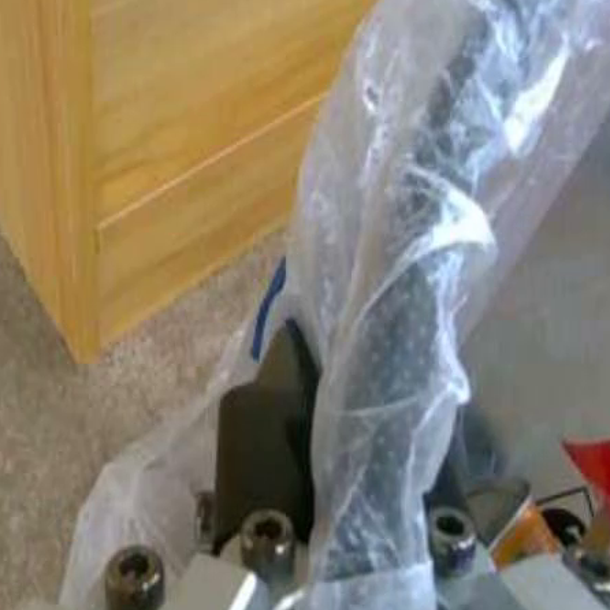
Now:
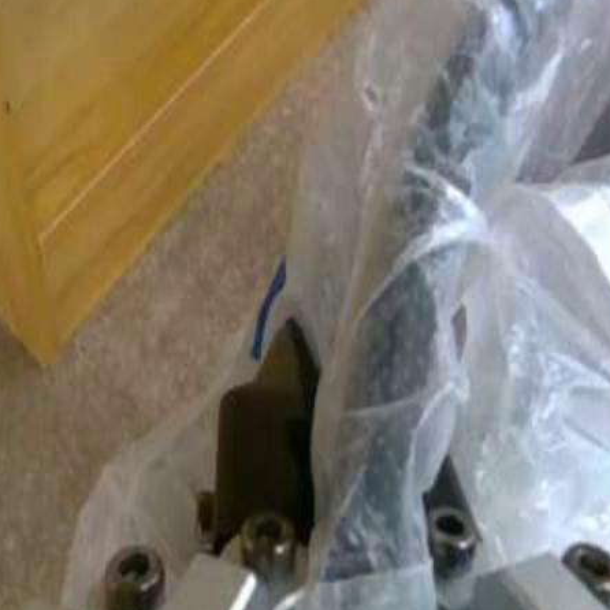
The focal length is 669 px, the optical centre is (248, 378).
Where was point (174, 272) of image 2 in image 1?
[222, 314]
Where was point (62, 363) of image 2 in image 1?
[98, 367]
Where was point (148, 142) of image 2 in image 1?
[218, 172]
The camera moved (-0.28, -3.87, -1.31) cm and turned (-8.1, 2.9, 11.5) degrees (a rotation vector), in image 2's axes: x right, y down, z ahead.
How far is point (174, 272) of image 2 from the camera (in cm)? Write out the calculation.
Same point in image 1: (222, 314)
Lens distortion: small, but non-square pixels can throw off triangulation
Depth by eye: about 50.2 cm
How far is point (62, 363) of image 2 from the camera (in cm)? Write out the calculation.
Same point in image 1: (98, 367)
Lens distortion: small
Corrected for the turn = (98, 367) rotated by (8.1, -2.9, -11.5) degrees = (52, 306)
Shift in y = 306 - 363 = -57 px
Pixels from centre = 306 - 378 = -72 px
Depth = (focal length * move down - pixels from centre * move ahead) / shift = (669 * (-3.87) - (-72) * (-1.31)) / (-57) = (-2589.03 - 94.32) / (-57) = -2683.35 / (-57) = 47.1 cm
